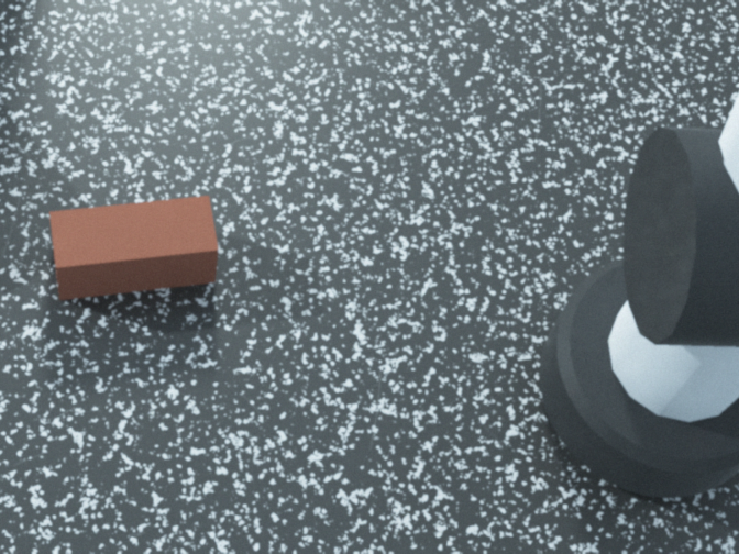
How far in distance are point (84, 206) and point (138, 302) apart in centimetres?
4.9

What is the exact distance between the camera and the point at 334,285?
0.591m

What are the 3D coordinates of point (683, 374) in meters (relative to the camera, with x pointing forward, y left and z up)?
(0.515, -0.110, -0.034)

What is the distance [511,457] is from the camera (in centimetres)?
56.7

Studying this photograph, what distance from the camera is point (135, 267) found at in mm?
559

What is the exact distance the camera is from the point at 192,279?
0.578 metres

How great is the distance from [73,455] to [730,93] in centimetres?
33.4

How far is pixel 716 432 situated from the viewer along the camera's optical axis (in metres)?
0.546

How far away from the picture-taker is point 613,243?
61.9 cm

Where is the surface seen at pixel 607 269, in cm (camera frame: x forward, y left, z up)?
(57.3, -9.3, 0.3)

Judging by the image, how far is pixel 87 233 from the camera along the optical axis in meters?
0.555

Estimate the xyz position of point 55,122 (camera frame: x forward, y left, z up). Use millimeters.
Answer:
(608, 131, 64)

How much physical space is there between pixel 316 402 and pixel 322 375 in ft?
0.039

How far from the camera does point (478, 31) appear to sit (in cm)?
66.1

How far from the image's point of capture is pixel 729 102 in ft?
2.172
